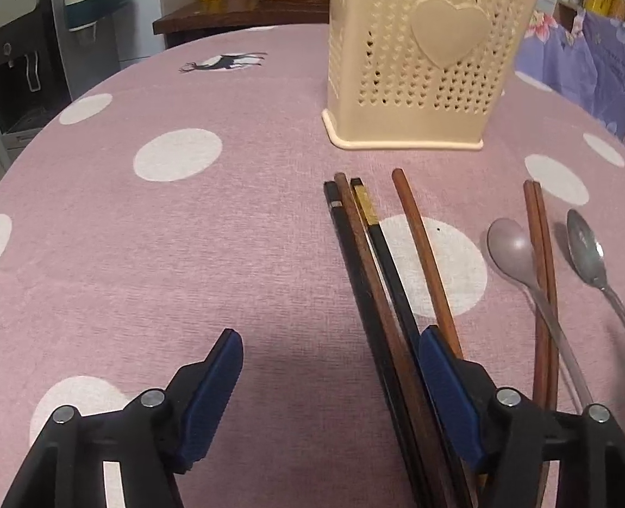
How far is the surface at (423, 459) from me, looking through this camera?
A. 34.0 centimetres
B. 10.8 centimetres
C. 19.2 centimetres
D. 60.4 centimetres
B.
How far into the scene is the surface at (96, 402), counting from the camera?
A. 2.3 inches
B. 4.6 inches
B.
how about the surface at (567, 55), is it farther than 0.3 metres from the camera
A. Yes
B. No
A.
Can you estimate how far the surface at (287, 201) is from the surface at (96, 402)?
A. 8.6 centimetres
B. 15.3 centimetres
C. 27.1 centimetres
B.
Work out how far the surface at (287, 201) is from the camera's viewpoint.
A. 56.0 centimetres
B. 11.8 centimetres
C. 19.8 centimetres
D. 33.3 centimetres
C.
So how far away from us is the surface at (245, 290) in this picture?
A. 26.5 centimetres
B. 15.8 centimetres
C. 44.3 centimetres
B.
